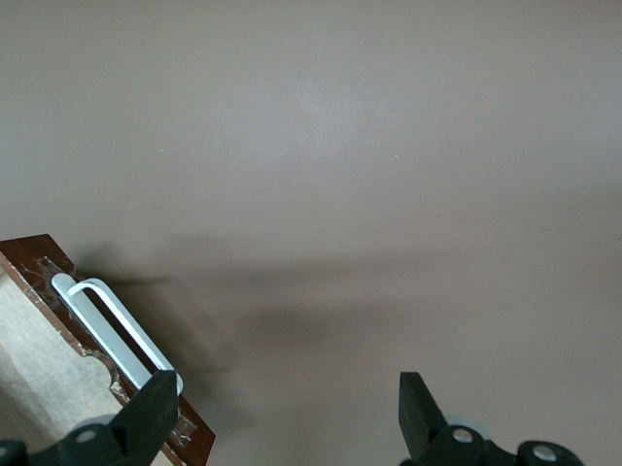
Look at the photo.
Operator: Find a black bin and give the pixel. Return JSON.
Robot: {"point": null}
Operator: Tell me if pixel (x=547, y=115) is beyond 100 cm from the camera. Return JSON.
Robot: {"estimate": false}
